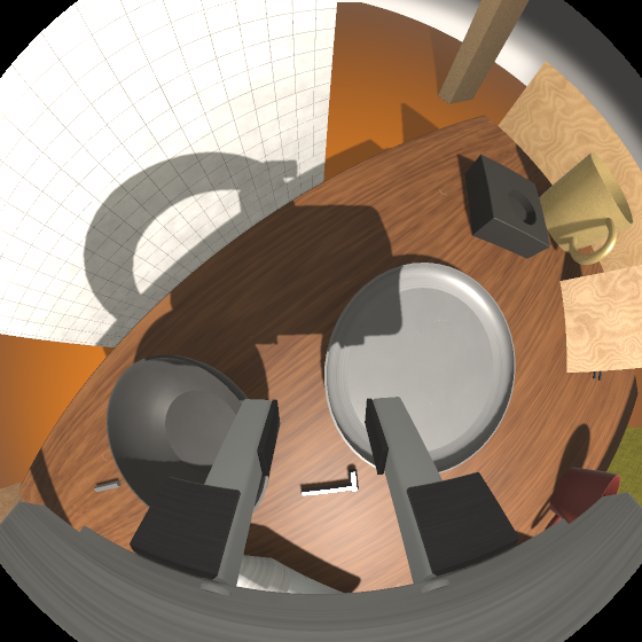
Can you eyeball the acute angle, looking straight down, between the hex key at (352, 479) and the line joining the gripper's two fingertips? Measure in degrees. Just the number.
6

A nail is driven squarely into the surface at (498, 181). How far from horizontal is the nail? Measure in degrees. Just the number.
90

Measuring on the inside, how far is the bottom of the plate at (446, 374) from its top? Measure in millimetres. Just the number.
11

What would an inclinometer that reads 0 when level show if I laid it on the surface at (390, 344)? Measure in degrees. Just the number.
0

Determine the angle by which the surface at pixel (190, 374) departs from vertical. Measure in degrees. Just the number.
41

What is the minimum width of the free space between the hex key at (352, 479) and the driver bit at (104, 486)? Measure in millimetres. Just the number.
166

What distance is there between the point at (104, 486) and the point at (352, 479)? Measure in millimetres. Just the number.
224

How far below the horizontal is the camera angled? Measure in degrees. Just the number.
82

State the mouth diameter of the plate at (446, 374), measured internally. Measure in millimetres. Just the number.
144

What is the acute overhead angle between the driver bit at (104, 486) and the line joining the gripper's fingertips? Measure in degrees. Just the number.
26

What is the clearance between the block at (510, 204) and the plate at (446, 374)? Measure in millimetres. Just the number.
49

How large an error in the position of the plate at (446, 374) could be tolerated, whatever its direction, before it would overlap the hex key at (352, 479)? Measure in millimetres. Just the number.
14

